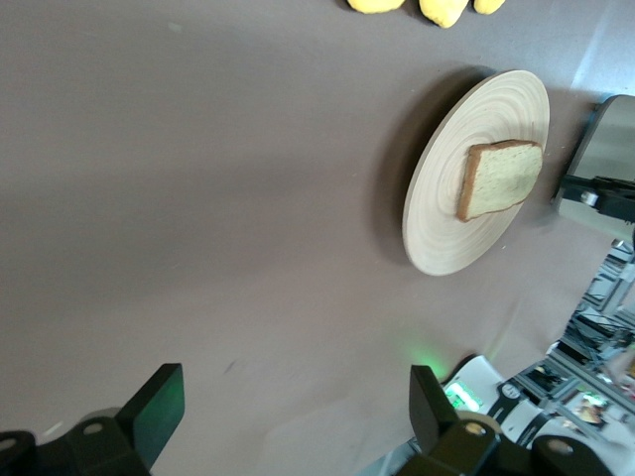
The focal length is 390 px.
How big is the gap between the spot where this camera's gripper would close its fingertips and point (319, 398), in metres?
0.523

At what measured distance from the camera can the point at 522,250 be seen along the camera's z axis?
2.795 ft

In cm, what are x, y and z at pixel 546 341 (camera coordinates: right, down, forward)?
(81.1, 35.8, 137.2)

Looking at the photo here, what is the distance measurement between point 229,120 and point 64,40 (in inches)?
4.98

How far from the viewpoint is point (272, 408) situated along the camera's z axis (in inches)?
22.83

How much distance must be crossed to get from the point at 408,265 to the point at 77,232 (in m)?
0.453

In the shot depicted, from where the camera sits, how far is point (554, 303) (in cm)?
120.6

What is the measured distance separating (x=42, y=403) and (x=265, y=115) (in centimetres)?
34.2

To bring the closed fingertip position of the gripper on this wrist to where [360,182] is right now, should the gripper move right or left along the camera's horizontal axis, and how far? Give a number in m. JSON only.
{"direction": "right", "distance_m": 0.059}

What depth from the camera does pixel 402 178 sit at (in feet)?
1.660

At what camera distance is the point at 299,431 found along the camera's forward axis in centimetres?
66.1

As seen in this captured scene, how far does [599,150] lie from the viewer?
0.720 metres

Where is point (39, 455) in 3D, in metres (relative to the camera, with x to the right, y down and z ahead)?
(-0.074, 0.056, 0.100)

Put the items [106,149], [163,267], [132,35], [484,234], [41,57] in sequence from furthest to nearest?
[484,234] > [163,267] > [106,149] > [132,35] > [41,57]

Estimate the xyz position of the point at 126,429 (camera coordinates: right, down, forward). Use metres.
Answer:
(-0.057, 0.056, 0.113)

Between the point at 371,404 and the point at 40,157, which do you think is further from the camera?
the point at 371,404

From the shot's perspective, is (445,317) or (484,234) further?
(445,317)

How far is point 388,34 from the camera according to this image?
0.390 meters

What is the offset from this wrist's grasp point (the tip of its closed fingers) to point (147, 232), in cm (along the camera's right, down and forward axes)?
(-14.4, -7.1, 17.7)

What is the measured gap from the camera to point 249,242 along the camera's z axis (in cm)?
41.2

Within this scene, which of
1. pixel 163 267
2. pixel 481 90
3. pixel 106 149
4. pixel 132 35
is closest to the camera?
pixel 132 35

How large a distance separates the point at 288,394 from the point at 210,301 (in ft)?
0.815

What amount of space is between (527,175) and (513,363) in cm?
87.6

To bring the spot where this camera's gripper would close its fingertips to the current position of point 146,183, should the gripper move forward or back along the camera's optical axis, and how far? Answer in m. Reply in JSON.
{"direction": "forward", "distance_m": 0.157}

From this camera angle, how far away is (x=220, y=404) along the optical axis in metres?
0.507

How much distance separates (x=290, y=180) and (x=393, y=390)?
0.577 meters

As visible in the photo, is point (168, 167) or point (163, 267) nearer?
point (168, 167)
